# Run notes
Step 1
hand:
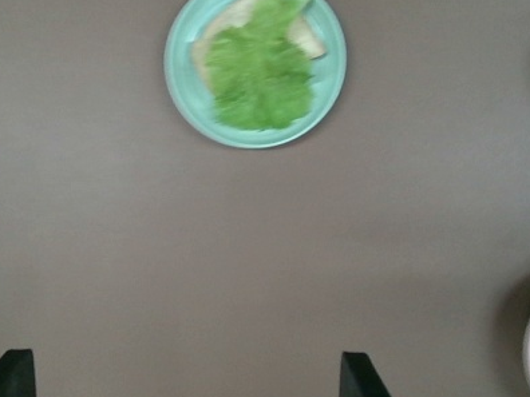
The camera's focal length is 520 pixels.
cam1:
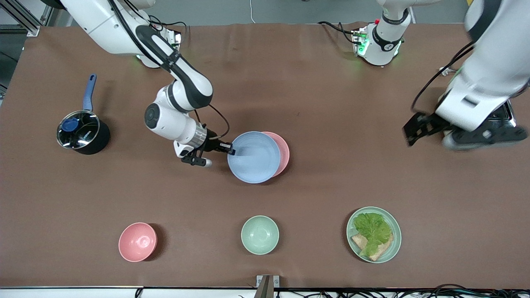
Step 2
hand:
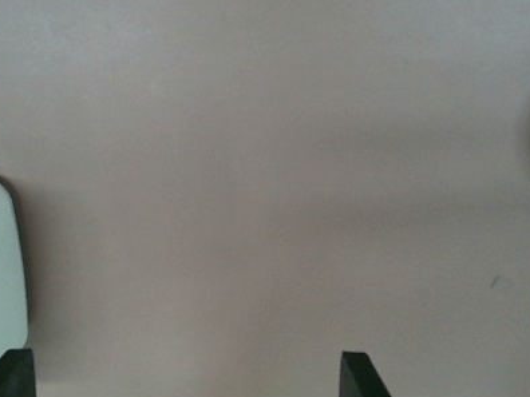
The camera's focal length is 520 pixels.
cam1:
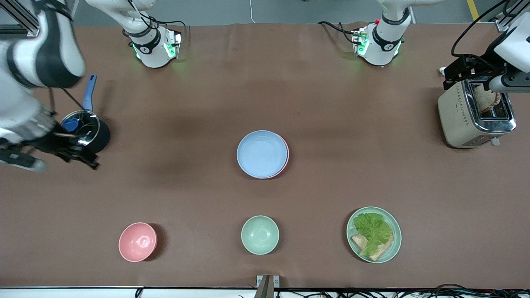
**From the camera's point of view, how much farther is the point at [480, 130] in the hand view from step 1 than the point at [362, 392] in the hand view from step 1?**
About 475 mm further away.

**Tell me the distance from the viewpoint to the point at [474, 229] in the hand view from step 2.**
About 666 mm from the camera.

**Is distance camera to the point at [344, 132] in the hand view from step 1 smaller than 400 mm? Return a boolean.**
false

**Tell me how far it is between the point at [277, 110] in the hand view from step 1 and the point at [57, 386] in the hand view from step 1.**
Roughly 420 mm.

